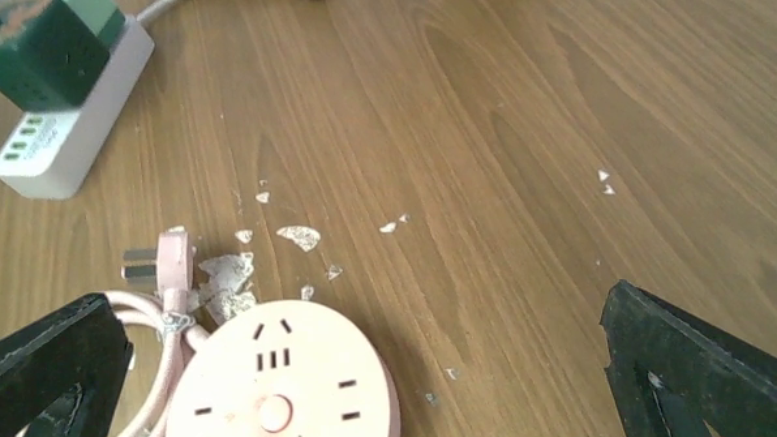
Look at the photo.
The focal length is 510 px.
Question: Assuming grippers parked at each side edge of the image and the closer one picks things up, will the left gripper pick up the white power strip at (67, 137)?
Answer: Yes.

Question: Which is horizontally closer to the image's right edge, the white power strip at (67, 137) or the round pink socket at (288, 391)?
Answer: The round pink socket.

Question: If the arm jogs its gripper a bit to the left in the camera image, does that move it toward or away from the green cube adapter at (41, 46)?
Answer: Toward.

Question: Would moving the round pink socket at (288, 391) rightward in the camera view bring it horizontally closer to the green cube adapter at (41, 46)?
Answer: No.

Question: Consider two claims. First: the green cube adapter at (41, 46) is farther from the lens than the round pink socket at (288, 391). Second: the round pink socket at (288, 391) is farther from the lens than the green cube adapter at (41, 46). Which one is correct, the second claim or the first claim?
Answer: The first claim.

